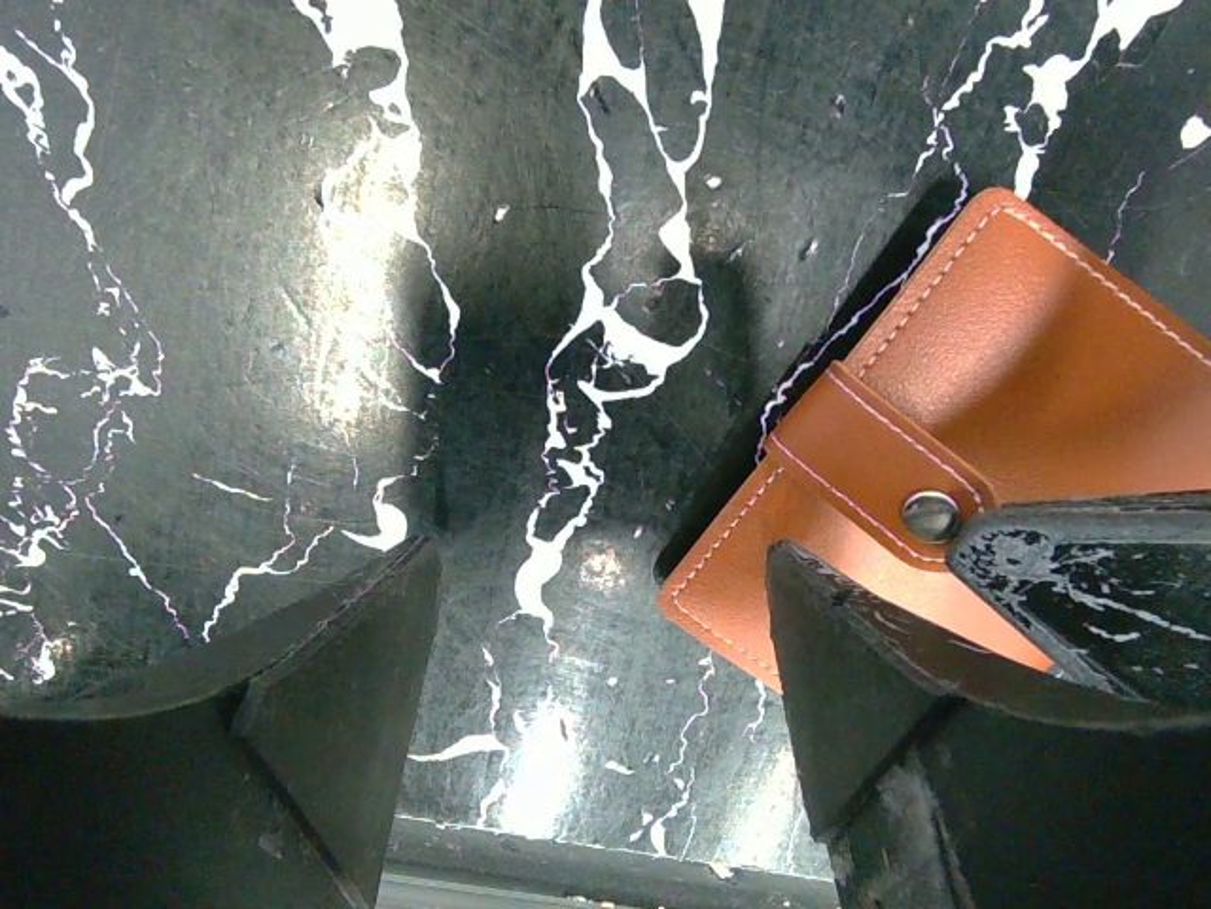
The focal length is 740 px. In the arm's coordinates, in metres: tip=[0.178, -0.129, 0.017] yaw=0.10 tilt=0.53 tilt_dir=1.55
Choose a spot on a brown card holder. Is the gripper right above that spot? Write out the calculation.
Brown card holder: at (1018, 377)
Going straight down, the gripper lands at: (595, 533)
Error right in the image ≈ 0.077 m
Error up in the image ≈ 0.038 m
Image right, in the arm's axes = (cos(yaw), sin(yaw)) = (cos(0.10), sin(0.10)) = (0.995, 0.100)
Image up, in the arm's axes = (-sin(yaw), cos(yaw)) = (-0.100, 0.995)
Move = error right * image right + error up * image up = 0.077 * (0.995, 0.100) + 0.038 * (-0.100, 0.995) = (0.073, 0.046) m
New position = tip + move = (0.178, -0.129) + (0.073, 0.046) = (0.251, -0.083) m
Length of the move = sqrt(0.073^2 + 0.046^2) = 0.086 m
Lined up (within 0.02 m)? 0.086 >= 0.02, so no
